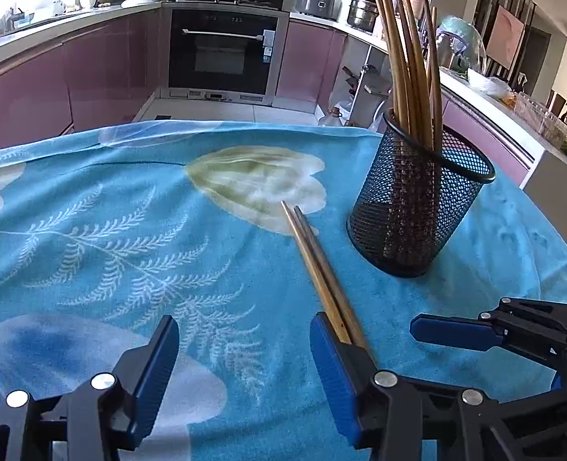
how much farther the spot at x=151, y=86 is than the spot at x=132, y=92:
0.39 m.
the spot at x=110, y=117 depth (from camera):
1.25 m.
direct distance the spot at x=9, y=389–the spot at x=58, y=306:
0.06 m.
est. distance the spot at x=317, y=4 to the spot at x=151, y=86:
1.43 m.
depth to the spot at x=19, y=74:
0.49 m.
